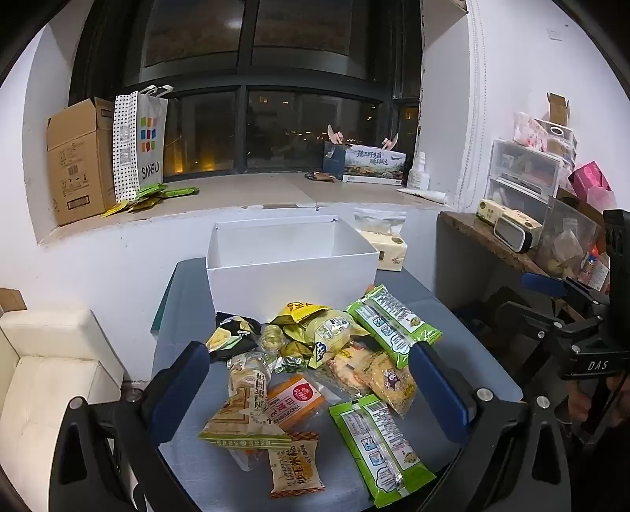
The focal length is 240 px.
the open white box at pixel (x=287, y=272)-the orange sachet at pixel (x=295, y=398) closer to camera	the orange sachet
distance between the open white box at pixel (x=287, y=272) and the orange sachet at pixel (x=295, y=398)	18 cm
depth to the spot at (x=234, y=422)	17 cm
